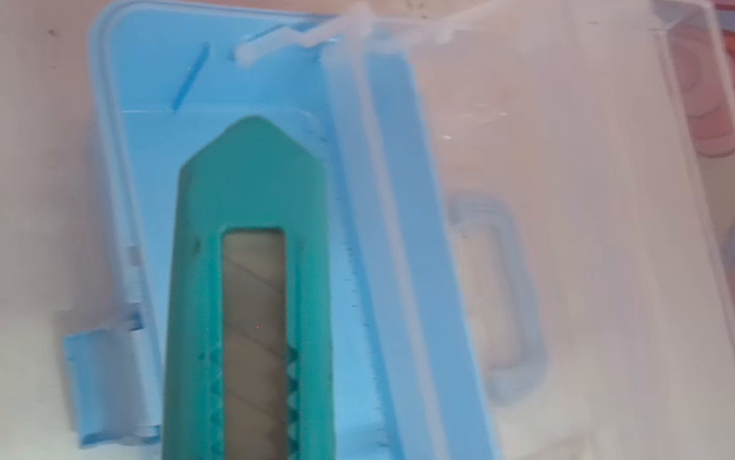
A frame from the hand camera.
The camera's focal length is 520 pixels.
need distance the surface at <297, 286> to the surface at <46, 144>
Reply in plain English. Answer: Straight-line distance, the surface at <297, 286> to the surface at <46, 144>: 8.3 inches.
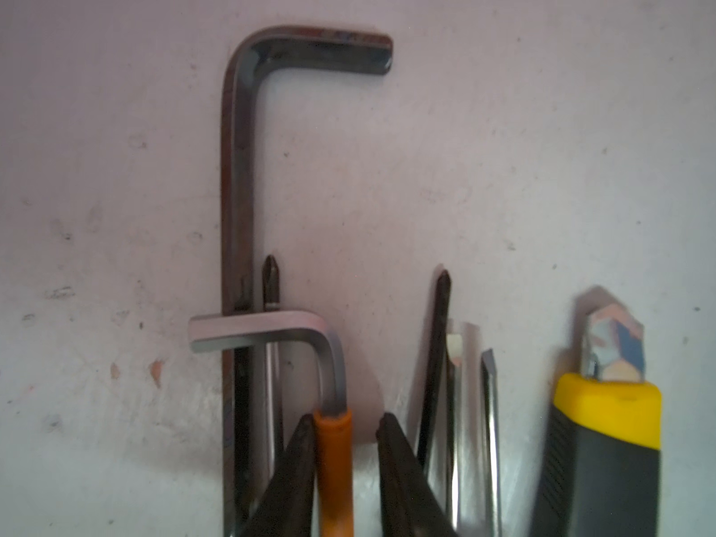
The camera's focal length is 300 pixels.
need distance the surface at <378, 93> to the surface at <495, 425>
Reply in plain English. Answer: Straight-line distance, the surface at <378, 93> to the surface at <495, 425>: 4.2 inches.
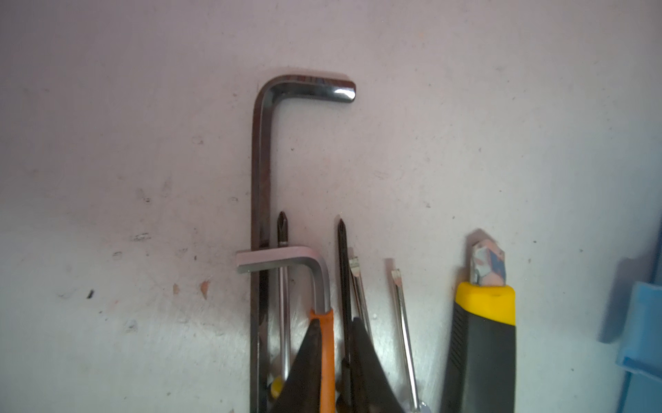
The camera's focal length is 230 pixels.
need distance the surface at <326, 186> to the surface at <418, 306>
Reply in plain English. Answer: Straight-line distance, the surface at <326, 186> to the surface at <418, 306>: 3.1 inches.
